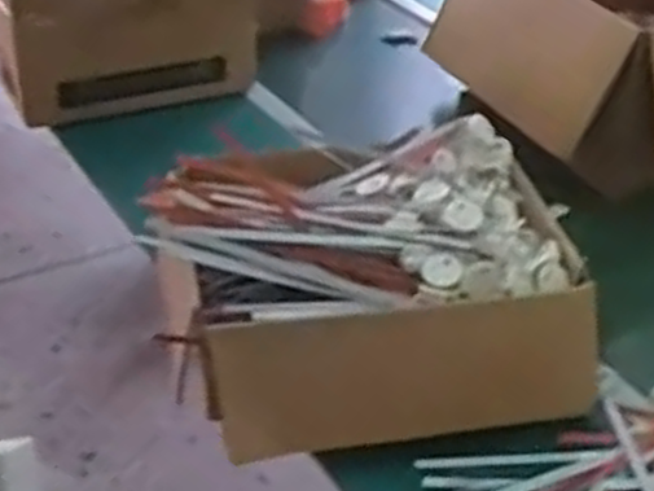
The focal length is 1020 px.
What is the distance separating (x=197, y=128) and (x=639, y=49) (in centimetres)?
66.3

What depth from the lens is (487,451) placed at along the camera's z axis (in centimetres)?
94.5

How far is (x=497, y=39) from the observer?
1419 mm

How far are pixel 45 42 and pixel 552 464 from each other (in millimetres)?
840

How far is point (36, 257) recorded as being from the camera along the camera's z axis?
2.12 m

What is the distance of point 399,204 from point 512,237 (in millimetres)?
122

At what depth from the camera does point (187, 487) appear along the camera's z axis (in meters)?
1.74

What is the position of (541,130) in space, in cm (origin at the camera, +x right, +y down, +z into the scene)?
(28.4, -15.2, 134.5)

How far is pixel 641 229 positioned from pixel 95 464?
0.99m

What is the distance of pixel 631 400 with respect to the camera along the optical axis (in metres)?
1.01

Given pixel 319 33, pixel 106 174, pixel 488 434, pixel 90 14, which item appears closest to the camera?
pixel 488 434

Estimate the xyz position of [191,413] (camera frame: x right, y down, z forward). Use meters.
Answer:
(-0.251, 0.311, 1.891)

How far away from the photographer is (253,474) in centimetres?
176.8

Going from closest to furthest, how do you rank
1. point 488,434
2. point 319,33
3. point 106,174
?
1. point 488,434
2. point 106,174
3. point 319,33

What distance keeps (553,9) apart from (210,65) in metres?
0.48

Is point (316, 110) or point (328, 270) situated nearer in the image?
point (328, 270)

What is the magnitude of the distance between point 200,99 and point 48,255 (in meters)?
0.79

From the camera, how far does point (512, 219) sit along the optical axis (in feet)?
3.48

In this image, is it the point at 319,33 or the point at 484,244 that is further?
the point at 319,33

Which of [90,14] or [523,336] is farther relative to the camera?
[90,14]

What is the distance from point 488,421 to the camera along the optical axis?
3.230 feet

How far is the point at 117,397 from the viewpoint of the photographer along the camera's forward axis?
1874mm

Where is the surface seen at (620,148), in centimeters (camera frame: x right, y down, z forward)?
(38.3, -12.7, 132.6)
